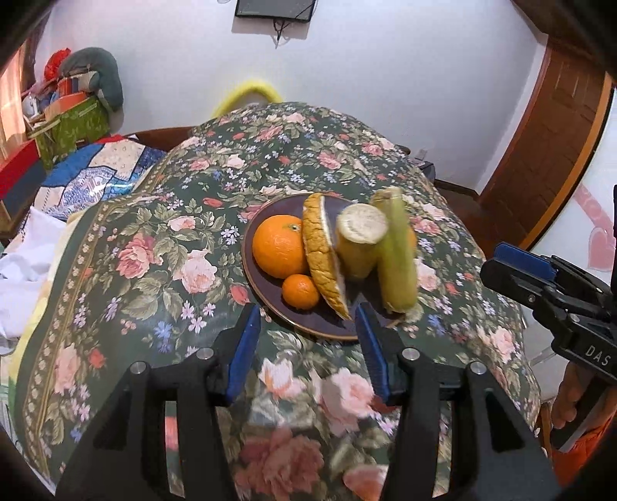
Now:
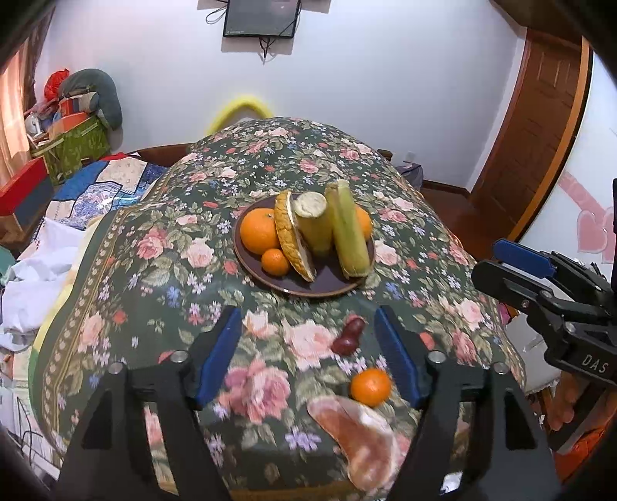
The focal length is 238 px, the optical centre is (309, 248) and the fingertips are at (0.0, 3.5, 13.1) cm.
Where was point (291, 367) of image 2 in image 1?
[323, 434]
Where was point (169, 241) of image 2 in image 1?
[158, 254]
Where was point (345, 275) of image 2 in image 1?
[387, 309]
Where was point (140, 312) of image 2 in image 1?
[121, 356]
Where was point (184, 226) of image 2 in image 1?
[178, 233]
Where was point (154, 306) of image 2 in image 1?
[139, 349]
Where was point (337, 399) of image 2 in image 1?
[380, 469]
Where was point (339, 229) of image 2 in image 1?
[388, 253]
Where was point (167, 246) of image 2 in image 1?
[155, 261]
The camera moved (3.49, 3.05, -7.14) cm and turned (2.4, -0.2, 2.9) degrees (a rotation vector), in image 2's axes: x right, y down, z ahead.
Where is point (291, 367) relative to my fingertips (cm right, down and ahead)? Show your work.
Match in image 1: (323, 434)
Lens distortion: too large to triangulate
Depth by eye ≈ 19.9 cm
Right of the camera ≈ -1.7 cm
Down from the camera ≈ 11.0 cm
Offset = (right, down, depth) − fingertips = (-1.7, 11.0, 19.9) − (0.0, 3.5, 13.1) = (-1.7, 7.5, 6.8) cm
If I closed now, would that point be between the fingertips? no
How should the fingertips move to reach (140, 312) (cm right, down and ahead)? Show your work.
Match in image 1: (121, 356)
Lens distortion: too large to triangulate
Depth by eye ≈ 19.2 cm
Right of the camera ≈ -17.3 cm
Down from the camera ≈ 6.6 cm
Offset = (right, down, depth) − fingertips = (-17.3, 6.6, 19.2) − (0.0, 3.5, 13.1) = (-17.3, 3.1, 6.1) cm
If I closed now, would that point be between the fingertips? no
